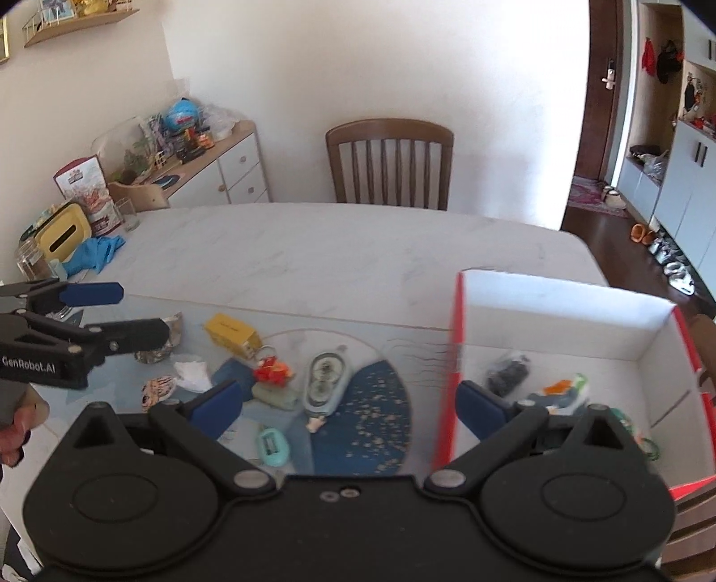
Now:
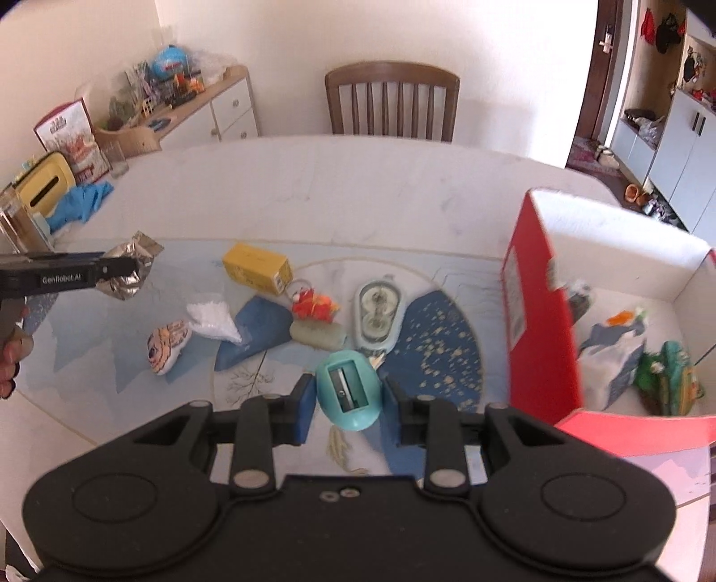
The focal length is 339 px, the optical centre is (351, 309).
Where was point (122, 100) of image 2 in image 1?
[137, 153]
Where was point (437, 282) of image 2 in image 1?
[383, 353]
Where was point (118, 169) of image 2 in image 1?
[130, 222]
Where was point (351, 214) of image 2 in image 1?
[319, 286]
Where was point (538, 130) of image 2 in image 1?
[535, 180]
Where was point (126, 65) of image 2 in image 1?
[141, 118]
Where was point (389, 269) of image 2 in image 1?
[343, 340]
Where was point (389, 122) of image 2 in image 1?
[388, 178]
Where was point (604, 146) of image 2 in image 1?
[611, 186]
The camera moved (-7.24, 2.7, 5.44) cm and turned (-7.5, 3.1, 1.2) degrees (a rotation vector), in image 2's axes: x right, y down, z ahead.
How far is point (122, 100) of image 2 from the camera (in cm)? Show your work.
Same point in image 1: (137, 153)
Lens distortion: too large to triangulate
Depth by eye: about 71.0 cm
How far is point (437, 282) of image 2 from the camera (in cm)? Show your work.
Same point in image 1: (383, 353)
Lens distortion: small
Without the rotation = (383, 353) rotated by (7.5, -3.1, -1.2) degrees = (365, 308)
Disparity in x = 365 - 437 = -72 px
Pixels from centre = 365 - 351 = 14 px
Depth = (focal length * move right - pixels from centre * move ahead) / disparity = (339 * (-7.24) - 14 * 5.44) / (-72) = (-2454.36 - 76.16) / (-72) = -2530.52 / (-72) = 35.1 cm
